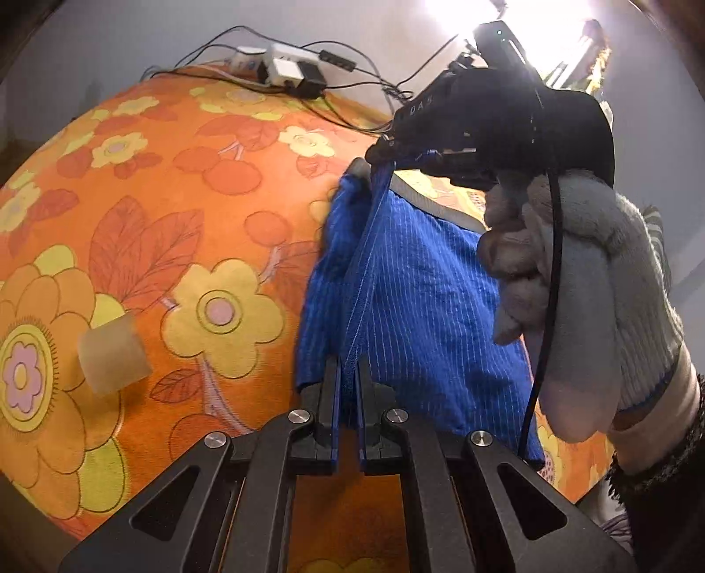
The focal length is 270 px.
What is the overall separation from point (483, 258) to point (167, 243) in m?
0.183

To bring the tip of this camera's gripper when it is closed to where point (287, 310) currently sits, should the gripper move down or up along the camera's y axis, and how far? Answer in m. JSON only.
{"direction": "up", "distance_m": 0.024}

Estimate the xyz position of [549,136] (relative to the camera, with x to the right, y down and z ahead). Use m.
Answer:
(0.084, -0.065, 0.076)

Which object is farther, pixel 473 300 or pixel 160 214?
pixel 473 300

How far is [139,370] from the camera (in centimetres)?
9.3

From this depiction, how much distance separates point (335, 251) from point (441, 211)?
0.155 meters

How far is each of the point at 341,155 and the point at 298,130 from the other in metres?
0.064

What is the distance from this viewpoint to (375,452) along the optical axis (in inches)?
2.66

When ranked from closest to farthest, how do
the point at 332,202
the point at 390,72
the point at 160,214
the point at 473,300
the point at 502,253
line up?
the point at 502,253, the point at 160,214, the point at 473,300, the point at 332,202, the point at 390,72

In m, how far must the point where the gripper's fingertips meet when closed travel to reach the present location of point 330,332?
0.025

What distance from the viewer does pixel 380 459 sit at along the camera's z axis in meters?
0.065

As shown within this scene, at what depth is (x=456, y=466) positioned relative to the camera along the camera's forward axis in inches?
2.49

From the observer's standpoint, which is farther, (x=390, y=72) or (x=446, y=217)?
(x=390, y=72)

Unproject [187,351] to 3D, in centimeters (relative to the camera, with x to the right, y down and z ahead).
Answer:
(-8.1, 2.9, 11.7)

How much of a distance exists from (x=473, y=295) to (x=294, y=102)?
0.362 meters

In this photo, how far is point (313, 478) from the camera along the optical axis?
0.360 ft

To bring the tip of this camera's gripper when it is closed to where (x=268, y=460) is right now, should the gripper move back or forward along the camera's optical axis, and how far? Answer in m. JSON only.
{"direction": "back", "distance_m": 0.072}

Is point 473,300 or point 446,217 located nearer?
point 473,300

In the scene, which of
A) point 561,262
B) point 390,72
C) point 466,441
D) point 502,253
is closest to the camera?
point 466,441

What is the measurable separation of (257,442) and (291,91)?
1.475 ft

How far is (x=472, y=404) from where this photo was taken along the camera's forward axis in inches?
5.87

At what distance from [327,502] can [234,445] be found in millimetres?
74

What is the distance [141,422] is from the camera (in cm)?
8.8

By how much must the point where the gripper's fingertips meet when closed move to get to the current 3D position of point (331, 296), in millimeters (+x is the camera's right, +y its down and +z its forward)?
(-10, -33, 33)

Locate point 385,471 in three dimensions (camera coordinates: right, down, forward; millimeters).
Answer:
(11, 52, 67)

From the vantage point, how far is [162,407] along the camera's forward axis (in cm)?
9.7

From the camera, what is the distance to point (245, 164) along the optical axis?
0.209 m
